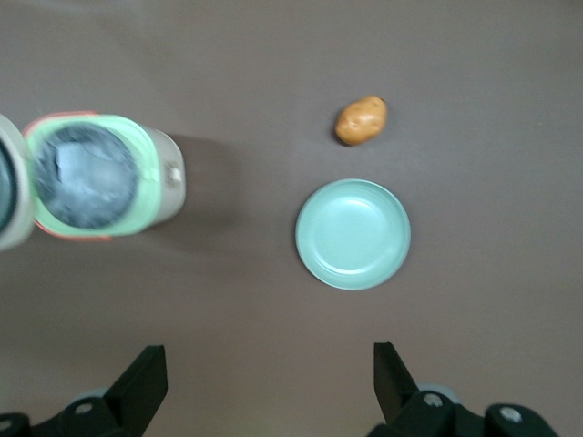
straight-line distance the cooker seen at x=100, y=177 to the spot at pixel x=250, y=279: 31.1 cm.
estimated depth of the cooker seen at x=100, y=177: 45.4 cm.
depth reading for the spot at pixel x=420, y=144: 62.3 cm.
